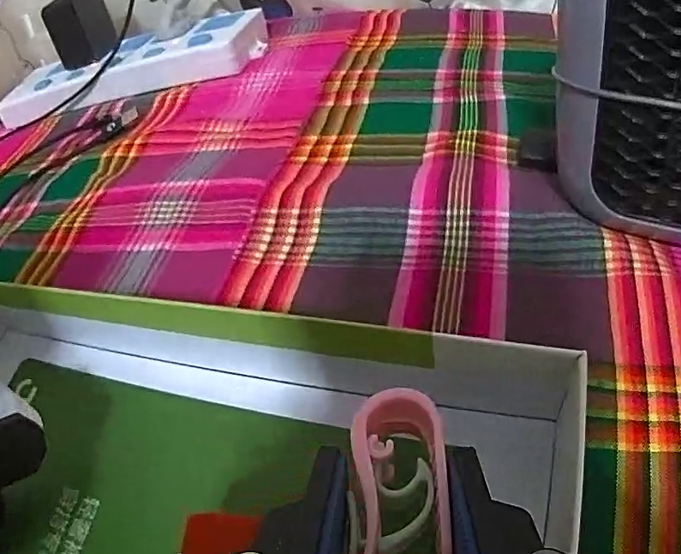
Prompt: How far off is pixel (212, 358) from whoever took this picture? Measure in meters.
Response: 0.164 meters

Prompt: depth check: pixel (11, 206) vs pixel (499, 311), which is farther
Response: Pixel (11, 206)

Prompt: What's the distance from my viewpoint to pixel (278, 188)? Measure in meters.
Response: 0.234 meters

Prompt: Distance, pixel (168, 493) to pixel (278, 188)? Measure in meters.
Response: 0.139 meters

Prompt: How much distance lies between pixel (499, 311) and pixel (11, 206), point to point? Measure in meters.
Response: 0.305 meters

